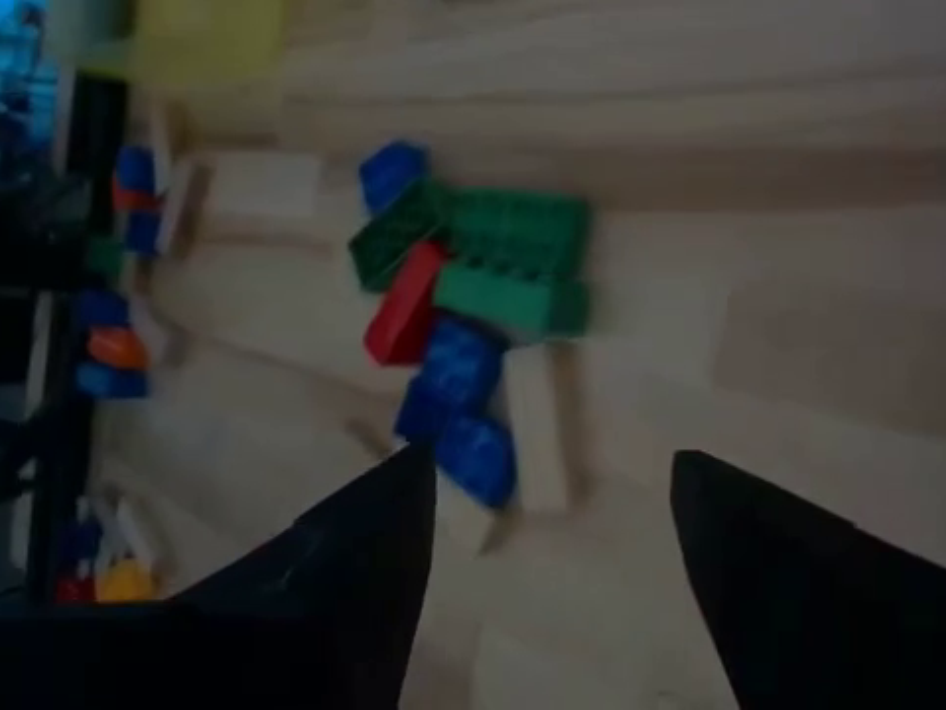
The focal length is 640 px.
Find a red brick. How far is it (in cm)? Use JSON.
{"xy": [397, 308], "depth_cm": 31.3}
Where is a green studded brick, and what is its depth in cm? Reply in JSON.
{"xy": [515, 257], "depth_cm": 28.4}
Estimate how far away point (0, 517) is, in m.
0.755
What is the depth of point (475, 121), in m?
0.328
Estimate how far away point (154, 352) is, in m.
0.511
